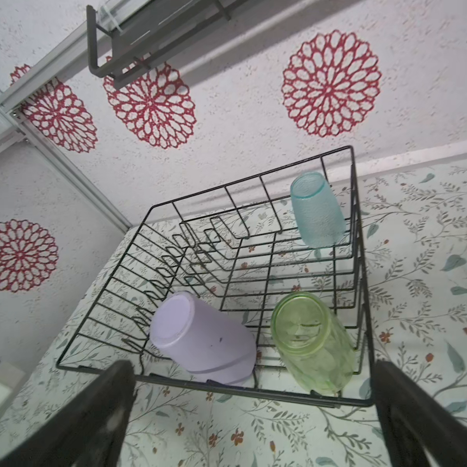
Would the frosted tumbler at x=320, y=221 be too wide to fit between fingers spread 20 cm apart? Yes or no?
No
If the robot picked up the lilac tumbler at x=206, y=341, would it need to carry it left or right to reach the frosted tumbler at x=320, y=221?
Right
In this image, would the frosted tumbler at x=320, y=221 be right or left of the rack at x=216, y=244?
Right
